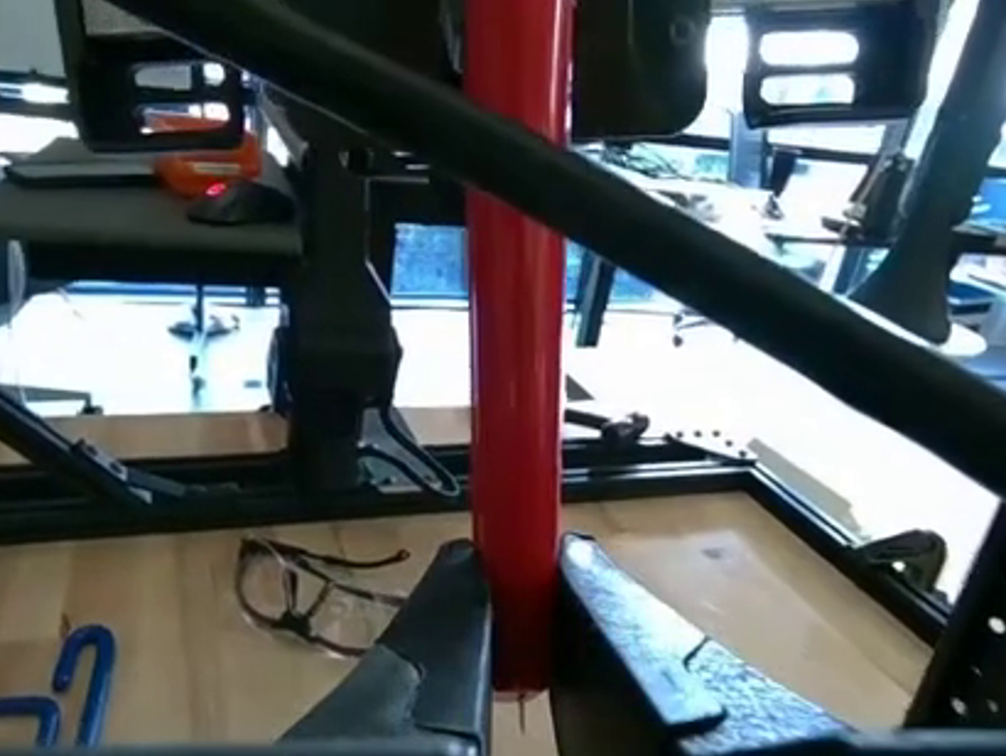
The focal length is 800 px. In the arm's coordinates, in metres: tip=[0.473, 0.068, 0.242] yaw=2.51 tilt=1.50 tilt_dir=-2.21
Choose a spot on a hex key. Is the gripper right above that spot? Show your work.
Hex key: pixel (33, 705)
Spot straight below the gripper: below the picture
Offset right in the picture: about -0.194 m
Offset up in the picture: about 0.208 m
Picture right, in the arm's axes = (cos(yaw), sin(yaw)) = (cos(2.51), sin(2.51)) = (-0.807, 0.590)
Picture up, in the arm's axes = (-sin(yaw), cos(yaw)) = (-0.590, -0.807)
Move = offset right * picture right + offset up * picture up = -0.194 * (-0.807, 0.590) + 0.208 * (-0.590, -0.807) = (0.034, -0.282) m
Goal = tip + move = (0.473, 0.068) + (0.034, -0.282) = (0.507, -0.214) m
Length of the move = sqrt(0.034^2 + (-0.282)^2) = 0.284 m
Lined up (within 0.02 m)? 0.284 >= 0.02, so no
